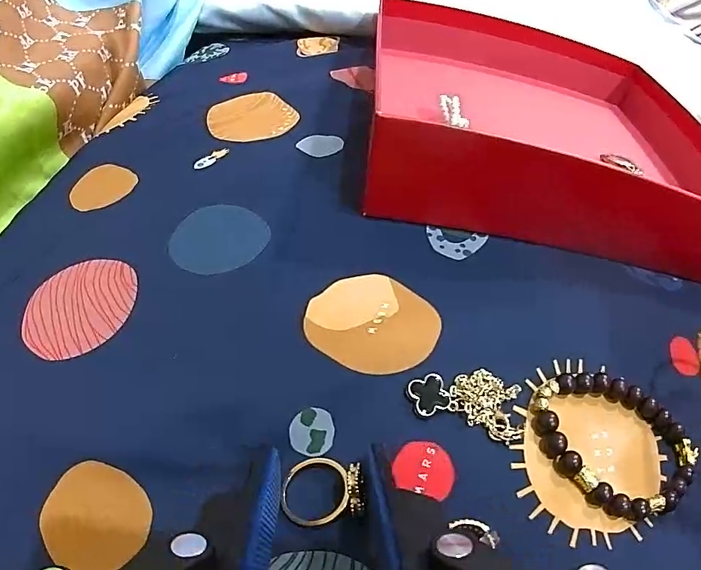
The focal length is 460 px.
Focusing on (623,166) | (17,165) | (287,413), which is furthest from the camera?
(623,166)

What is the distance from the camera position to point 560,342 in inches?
6.47

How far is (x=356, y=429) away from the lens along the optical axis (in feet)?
0.435

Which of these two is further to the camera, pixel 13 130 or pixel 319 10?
pixel 319 10

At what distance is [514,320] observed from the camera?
169 mm

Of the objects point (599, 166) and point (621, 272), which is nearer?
point (599, 166)

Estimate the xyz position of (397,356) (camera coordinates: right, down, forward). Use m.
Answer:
(0.016, 0.024, 0.152)

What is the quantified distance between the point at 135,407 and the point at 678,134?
0.389 meters

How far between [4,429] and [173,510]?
2.65 inches

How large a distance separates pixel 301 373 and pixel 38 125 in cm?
20.2

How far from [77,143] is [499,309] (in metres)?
0.251

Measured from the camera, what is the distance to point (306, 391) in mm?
139

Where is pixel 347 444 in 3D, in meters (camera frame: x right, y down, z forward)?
(0.000, 0.046, 0.129)

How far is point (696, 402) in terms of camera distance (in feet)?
0.501

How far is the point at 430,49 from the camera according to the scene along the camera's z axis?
351mm

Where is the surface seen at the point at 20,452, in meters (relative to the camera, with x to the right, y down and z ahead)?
(-0.103, 0.050, 0.111)

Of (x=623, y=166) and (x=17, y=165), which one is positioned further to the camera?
(x=623, y=166)

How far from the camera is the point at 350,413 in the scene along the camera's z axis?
13.6 centimetres

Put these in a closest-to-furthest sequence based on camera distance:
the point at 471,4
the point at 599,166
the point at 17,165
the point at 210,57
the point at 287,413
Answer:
the point at 287,413 < the point at 599,166 < the point at 17,165 < the point at 210,57 < the point at 471,4

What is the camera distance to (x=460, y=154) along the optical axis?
170mm

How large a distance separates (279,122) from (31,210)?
0.472 ft

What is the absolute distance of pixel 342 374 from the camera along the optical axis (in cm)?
14.5

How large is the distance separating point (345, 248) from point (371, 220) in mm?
22
